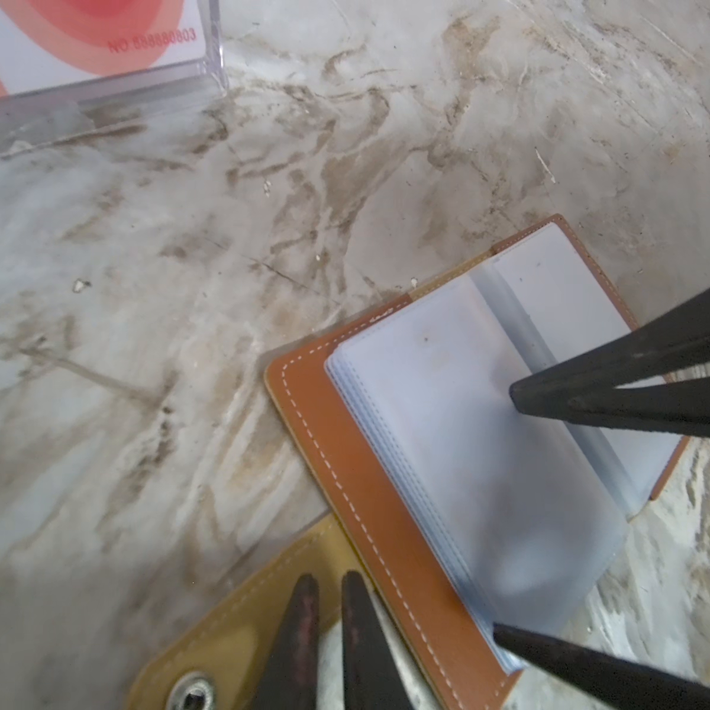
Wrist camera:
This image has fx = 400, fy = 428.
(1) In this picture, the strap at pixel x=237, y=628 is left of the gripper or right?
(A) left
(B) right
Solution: (A) left
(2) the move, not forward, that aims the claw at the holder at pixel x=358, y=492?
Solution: right: 9 millimeters, up: 12 millimeters
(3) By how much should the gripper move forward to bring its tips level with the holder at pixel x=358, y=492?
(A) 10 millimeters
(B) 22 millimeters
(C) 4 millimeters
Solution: (B) 22 millimeters
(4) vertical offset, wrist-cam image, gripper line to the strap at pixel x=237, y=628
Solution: down: 3 millimeters
